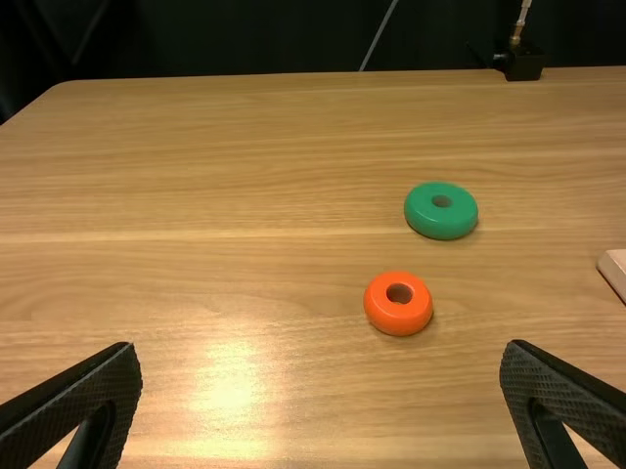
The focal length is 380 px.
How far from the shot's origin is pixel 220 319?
25.3 cm

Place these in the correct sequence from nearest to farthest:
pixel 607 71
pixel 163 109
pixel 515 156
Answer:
pixel 515 156 < pixel 163 109 < pixel 607 71

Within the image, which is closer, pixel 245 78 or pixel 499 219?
pixel 499 219

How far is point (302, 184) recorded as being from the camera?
0.36 metres

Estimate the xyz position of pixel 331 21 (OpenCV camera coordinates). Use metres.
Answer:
(0.023, -0.334, 0.598)

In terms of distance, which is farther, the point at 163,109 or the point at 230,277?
the point at 163,109

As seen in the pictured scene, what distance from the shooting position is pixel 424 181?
36.2 cm

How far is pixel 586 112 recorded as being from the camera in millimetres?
456

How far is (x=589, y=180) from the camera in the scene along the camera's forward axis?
35.6 centimetres

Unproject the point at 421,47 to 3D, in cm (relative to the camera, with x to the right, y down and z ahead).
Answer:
(17.0, -30.1, 61.6)

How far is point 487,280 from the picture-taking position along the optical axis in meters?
0.27

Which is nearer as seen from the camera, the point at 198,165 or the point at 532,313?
the point at 532,313

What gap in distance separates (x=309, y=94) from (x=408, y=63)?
0.22 m

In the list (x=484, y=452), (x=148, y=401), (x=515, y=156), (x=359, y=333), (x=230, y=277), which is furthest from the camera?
(x=515, y=156)

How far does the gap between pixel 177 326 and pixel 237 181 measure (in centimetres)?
16.5

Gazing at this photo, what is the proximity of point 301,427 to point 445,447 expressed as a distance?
74mm

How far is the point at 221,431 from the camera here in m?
0.20

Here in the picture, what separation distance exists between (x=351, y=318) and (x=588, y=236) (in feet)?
0.68

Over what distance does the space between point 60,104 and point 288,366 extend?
1.673 feet

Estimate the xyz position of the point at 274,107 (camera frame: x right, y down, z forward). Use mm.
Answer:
(-53, -159, 486)

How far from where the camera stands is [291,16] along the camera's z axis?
59.0 cm

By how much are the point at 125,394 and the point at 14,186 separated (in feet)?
1.33

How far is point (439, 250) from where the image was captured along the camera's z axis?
29.4 centimetres
